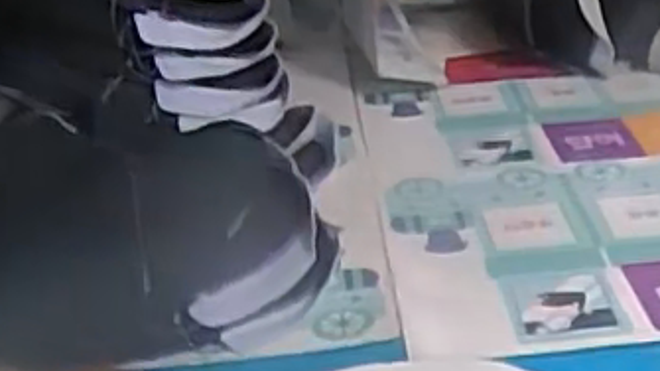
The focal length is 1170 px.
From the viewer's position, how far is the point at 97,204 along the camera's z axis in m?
0.709

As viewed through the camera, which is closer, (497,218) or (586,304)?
(586,304)

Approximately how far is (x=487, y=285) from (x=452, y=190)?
0.507 feet

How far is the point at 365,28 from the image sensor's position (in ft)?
3.867

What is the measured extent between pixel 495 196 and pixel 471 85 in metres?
0.234

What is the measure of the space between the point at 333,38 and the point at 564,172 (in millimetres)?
358

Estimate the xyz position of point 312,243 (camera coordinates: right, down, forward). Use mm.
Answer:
(-12, 41, 815)

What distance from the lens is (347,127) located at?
1061 millimetres

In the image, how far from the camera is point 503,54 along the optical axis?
1202 millimetres

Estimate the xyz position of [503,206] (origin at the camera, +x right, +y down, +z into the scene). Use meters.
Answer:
(0.137, 0.016, 0.920)

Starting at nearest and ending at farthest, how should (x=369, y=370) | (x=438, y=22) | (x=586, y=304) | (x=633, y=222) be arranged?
(x=369, y=370)
(x=586, y=304)
(x=633, y=222)
(x=438, y=22)

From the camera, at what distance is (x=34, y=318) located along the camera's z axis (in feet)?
2.425

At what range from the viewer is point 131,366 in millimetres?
741

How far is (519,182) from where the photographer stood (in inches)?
37.39

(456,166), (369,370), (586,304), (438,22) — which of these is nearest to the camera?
(369,370)

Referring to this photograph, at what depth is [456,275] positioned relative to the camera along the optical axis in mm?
838

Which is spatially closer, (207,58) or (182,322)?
(182,322)

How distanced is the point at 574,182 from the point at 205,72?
309 millimetres

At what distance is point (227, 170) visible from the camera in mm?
821

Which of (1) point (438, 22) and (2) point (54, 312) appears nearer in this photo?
(2) point (54, 312)

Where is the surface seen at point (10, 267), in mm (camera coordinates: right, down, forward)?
(-197, 50, 722)

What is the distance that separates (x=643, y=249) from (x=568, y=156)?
18.9 cm

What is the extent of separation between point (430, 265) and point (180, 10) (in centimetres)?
26.4
